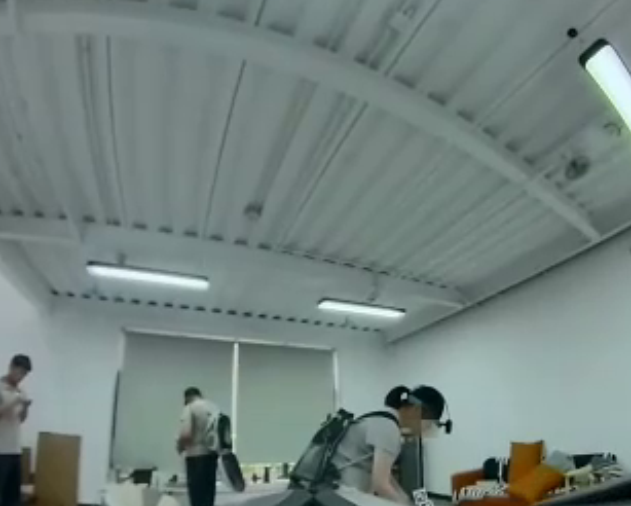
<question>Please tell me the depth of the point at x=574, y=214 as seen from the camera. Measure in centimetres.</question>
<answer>230 centimetres</answer>
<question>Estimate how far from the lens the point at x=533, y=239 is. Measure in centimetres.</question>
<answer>297 centimetres</answer>
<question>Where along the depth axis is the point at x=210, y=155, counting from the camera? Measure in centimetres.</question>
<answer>216 centimetres</answer>
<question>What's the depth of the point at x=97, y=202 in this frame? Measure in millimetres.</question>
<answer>2385 millimetres</answer>
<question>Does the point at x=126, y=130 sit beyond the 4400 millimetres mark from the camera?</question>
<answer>no</answer>
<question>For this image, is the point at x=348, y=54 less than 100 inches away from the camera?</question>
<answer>yes</answer>
